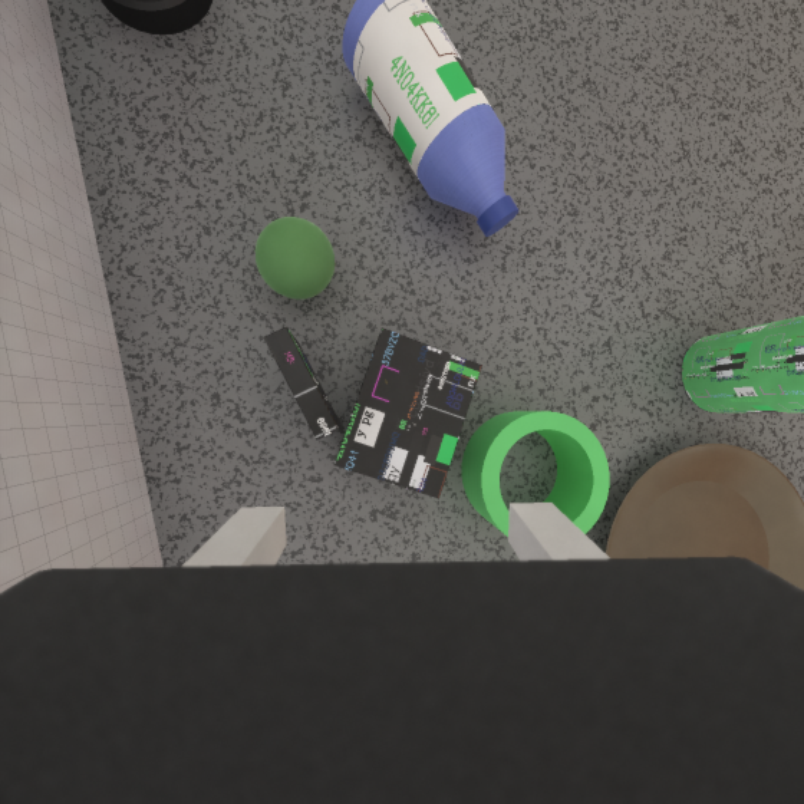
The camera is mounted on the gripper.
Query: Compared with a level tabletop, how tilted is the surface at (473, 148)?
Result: 35°.
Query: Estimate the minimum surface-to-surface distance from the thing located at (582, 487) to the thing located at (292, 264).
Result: 0.170 m.
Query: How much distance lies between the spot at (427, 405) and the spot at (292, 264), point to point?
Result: 0.138 m.
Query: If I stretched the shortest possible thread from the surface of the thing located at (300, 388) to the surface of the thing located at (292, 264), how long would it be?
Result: 0.029 m.
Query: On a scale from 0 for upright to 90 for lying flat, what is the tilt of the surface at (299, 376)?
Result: 89°.
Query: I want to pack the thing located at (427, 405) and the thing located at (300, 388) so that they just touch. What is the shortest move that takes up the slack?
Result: 0.004 m.
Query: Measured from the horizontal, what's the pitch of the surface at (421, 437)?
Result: 0°.
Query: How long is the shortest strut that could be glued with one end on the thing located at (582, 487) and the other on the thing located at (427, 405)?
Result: 0.018 m.
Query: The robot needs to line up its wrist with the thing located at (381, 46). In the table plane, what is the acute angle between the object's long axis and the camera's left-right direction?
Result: 56°.
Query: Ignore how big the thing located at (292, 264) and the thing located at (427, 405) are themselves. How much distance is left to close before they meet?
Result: 0.052 m.
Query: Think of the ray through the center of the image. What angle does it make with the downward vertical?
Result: 8°.
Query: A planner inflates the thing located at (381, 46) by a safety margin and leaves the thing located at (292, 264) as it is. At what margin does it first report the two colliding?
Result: 0.089 m.
